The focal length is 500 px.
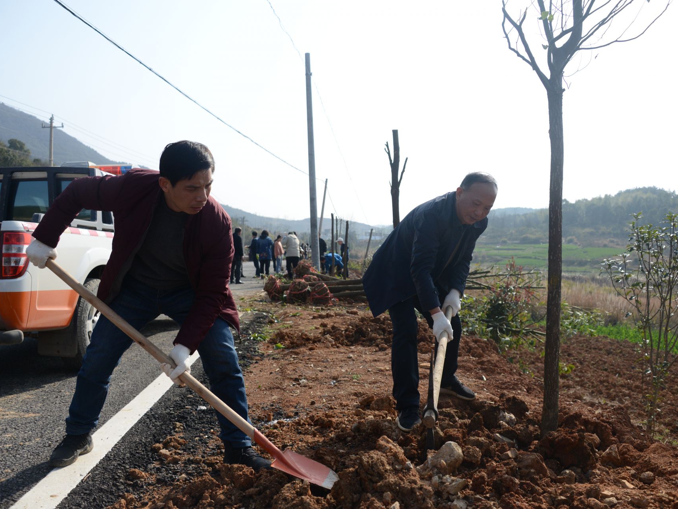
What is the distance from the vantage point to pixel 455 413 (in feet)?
10.6

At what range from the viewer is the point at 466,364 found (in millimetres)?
5098

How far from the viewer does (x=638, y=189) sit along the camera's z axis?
5846 centimetres

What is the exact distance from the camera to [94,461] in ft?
9.05

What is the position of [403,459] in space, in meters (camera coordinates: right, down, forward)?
(0.33, 1.03, 2.50)

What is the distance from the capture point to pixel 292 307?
1035 cm

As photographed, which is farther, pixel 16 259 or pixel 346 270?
pixel 346 270

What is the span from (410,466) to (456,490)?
0.25 meters

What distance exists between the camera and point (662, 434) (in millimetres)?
4109

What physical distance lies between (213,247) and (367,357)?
3.21 m

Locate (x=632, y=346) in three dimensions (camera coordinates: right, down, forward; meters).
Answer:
(5.32, 1.66, 8.85)

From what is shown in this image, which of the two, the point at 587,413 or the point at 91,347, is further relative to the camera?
the point at 587,413

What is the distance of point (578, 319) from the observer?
24.3ft

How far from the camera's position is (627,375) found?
6.50 metres

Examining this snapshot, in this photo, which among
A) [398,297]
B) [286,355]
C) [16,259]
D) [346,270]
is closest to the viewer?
[398,297]

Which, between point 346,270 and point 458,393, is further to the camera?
point 346,270

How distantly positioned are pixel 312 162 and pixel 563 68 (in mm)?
15188

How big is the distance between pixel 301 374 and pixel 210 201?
2.53m

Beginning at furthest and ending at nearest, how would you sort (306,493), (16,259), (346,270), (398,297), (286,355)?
(346,270) → (286,355) → (16,259) → (398,297) → (306,493)

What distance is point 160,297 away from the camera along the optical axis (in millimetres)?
2864

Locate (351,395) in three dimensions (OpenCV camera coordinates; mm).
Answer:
(104, 1139, 4010)

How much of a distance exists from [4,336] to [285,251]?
1292cm

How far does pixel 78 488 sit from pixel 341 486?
4.29ft
